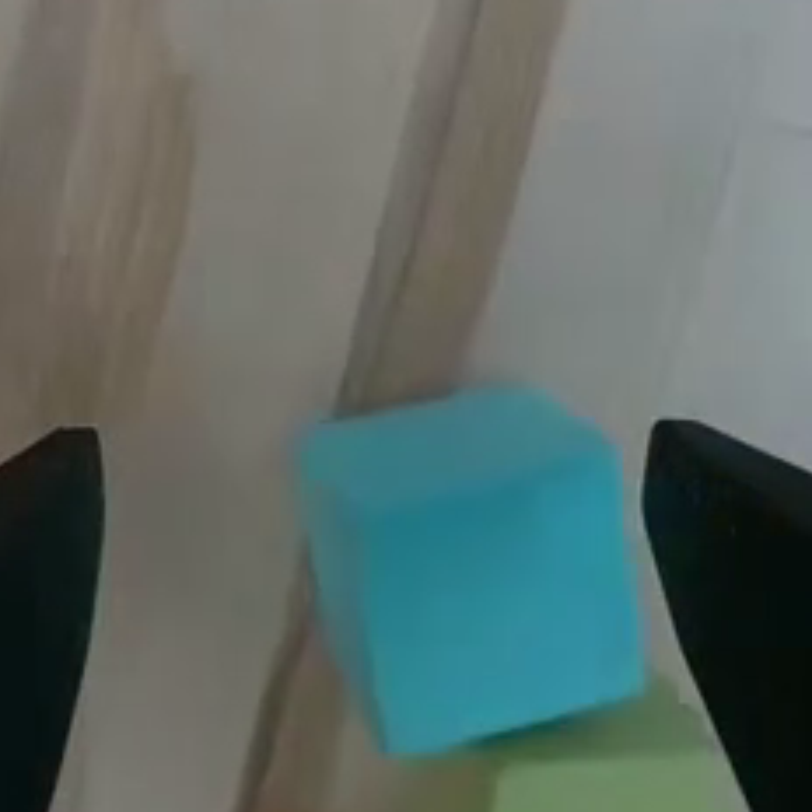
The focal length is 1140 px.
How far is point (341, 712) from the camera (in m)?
0.148
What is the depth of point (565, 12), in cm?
13.9
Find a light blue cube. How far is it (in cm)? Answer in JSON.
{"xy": [463, 484], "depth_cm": 11.6}
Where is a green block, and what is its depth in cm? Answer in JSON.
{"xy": [575, 810], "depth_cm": 12.0}
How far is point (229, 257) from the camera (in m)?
0.136
